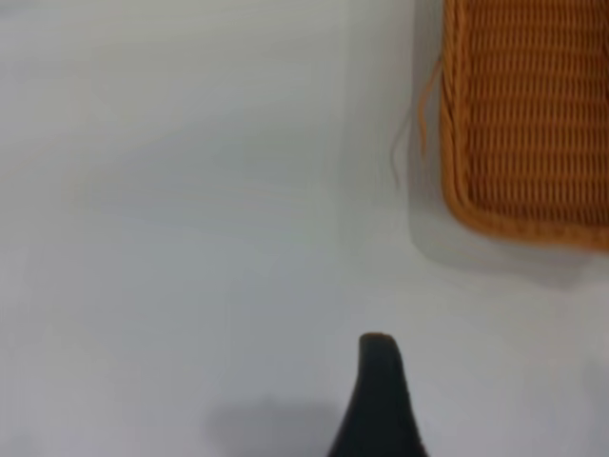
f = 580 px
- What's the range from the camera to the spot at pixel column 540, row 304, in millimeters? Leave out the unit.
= 478
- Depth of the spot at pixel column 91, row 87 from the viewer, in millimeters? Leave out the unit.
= 542
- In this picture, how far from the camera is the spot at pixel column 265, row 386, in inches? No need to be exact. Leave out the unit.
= 18
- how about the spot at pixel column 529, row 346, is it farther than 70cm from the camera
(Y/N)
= N
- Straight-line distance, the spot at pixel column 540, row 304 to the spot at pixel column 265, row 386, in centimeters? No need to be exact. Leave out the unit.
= 23
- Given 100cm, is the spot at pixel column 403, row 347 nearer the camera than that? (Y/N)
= Y
